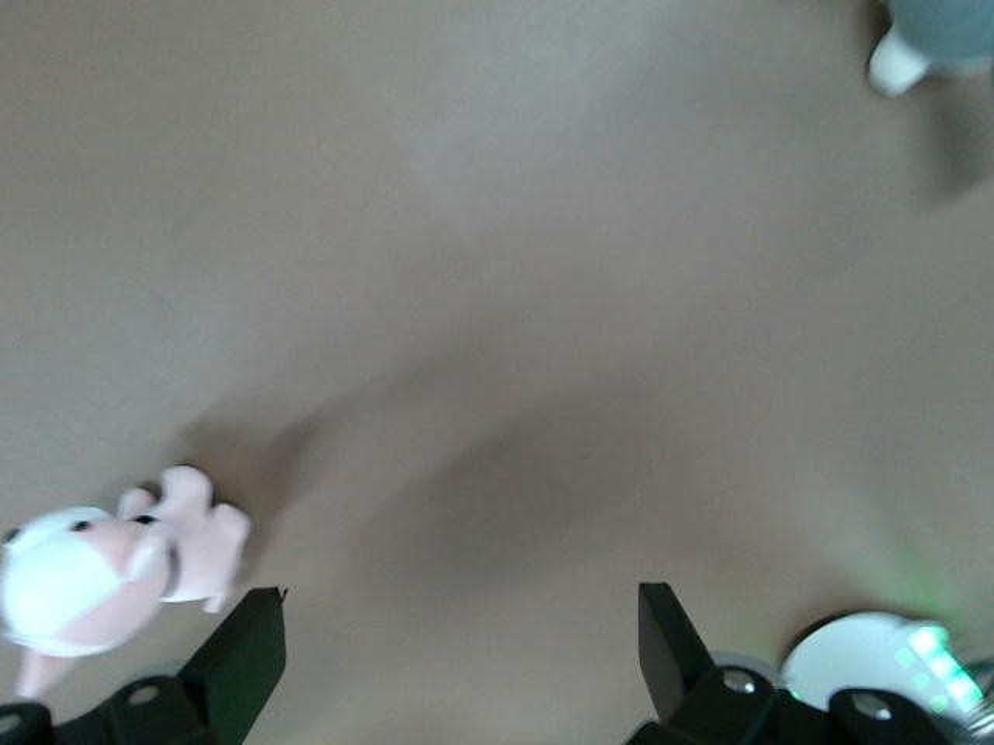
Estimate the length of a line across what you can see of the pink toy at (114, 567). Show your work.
True span: about 10.1 cm
Opposite edges: (86, 508), (142, 626)
Span in pixels = sqrt((142 - 86)^2 + (626 - 508)^2) = 131 px
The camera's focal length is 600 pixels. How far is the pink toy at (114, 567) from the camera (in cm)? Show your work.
Depth = focal length * true span / span in pixels = 600 * 10.1 / 131 = 46.3 cm
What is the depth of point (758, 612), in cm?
62.6
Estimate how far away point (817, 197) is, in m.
0.489
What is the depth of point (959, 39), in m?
0.396
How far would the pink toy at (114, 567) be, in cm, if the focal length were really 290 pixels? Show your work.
Depth = focal length * true span / span in pixels = 290 * 10.1 / 131 = 22.4 cm
